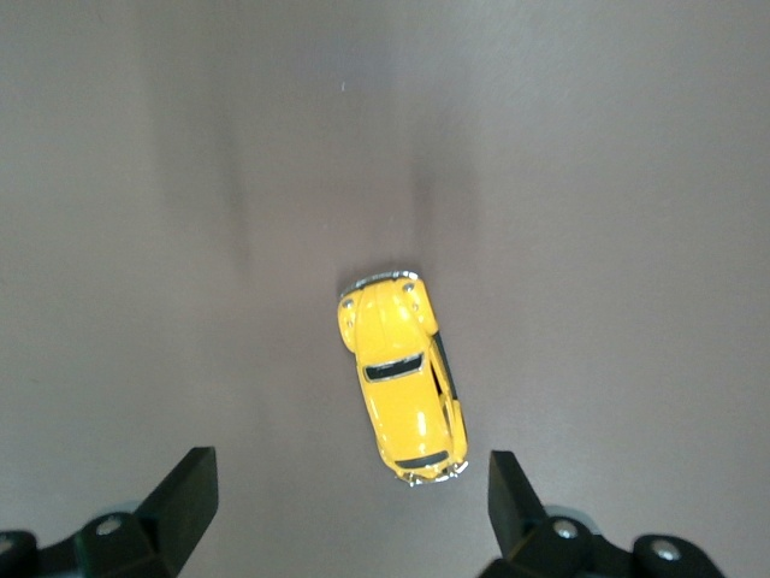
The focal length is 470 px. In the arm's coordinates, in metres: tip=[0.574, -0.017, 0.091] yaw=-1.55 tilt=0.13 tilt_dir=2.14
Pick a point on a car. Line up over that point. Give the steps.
Car: at (401, 376)
Where the gripper would land: (375, 398)
Offset right in the picture ≈ 0.011 m
Offset up in the picture ≈ 0.011 m
Picture right, in the arm's axes = (cos(yaw), sin(yaw)) = (cos(-1.55), sin(-1.55)) = (0.021, -1.000)
Picture up, in the arm's axes = (-sin(yaw), cos(yaw)) = (1.000, 0.021)
Move = offset right × picture right + offset up × picture up = 0.011 × (0.021, -1.000) + 0.011 × (1.000, 0.021) = (0.011, -0.011) m
Target = tip + move = (0.574, -0.017) + (0.011, -0.011) = (0.585, -0.028) m
Length of the move = √(0.011² + (-0.011)²) = 0.016 m
Lined up already (within 0.02 m)? 0.016 < 0.02, so yes
